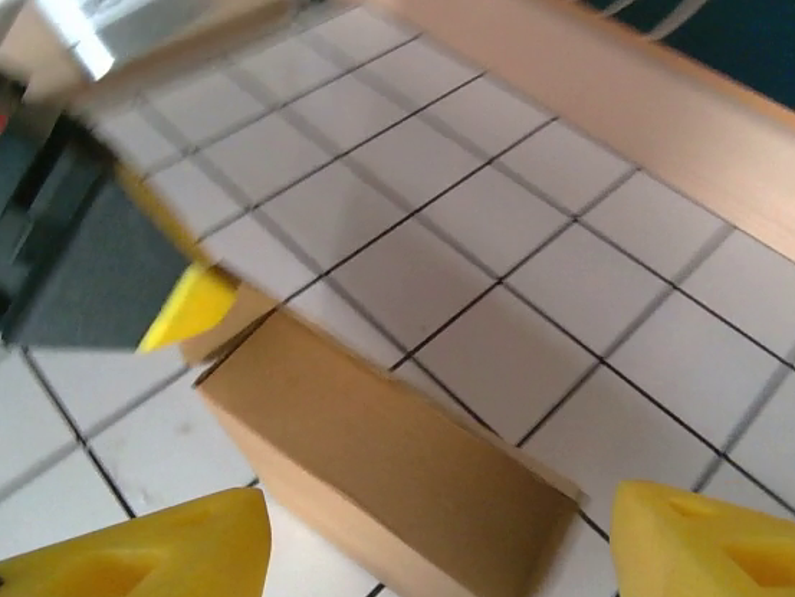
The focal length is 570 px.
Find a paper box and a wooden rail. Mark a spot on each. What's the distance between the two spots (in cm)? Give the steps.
Paper box: pixel (383, 449), depth: about 21.0 cm
Wooden rail: pixel (643, 112), depth: about 50.2 cm
Offset across the image: about 30.7 cm
Depth offset = 50.2 - 21.0 = 29.2 cm
Total distance = sqrt(offset across the image^2 + depth offset^2) = sqrt(30.7^2 + 29.2^2) = 42.4 cm
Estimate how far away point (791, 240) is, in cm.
46.8
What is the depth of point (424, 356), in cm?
41.4
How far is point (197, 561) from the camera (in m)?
0.068
